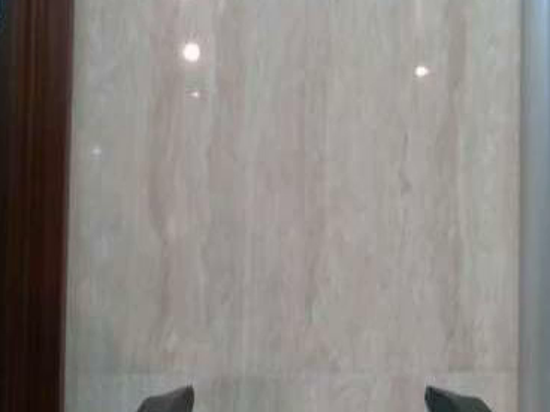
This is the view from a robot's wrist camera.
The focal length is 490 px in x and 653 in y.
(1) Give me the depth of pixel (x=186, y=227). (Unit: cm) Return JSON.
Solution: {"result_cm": 50.6}
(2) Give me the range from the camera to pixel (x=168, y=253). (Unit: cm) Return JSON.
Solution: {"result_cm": 50.2}
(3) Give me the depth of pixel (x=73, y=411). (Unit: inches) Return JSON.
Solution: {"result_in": 18.9}
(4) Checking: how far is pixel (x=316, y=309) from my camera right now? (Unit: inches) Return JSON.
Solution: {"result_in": 20.4}
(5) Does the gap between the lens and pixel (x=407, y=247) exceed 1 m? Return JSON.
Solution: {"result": false}
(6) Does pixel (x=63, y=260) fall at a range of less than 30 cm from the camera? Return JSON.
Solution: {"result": false}
